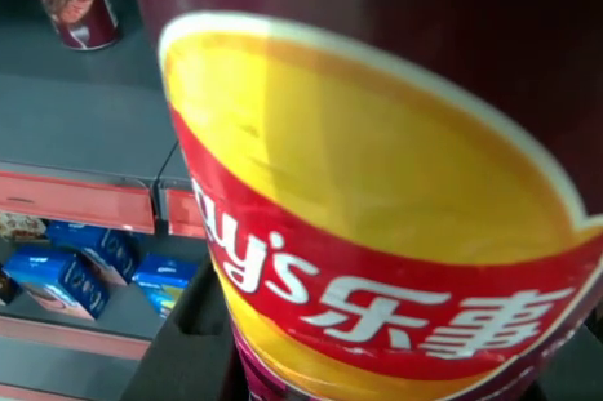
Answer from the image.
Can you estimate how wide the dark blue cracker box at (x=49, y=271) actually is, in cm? Probably around 15.6cm.
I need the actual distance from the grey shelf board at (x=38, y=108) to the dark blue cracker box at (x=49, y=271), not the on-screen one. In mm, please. Estimated: 304mm.
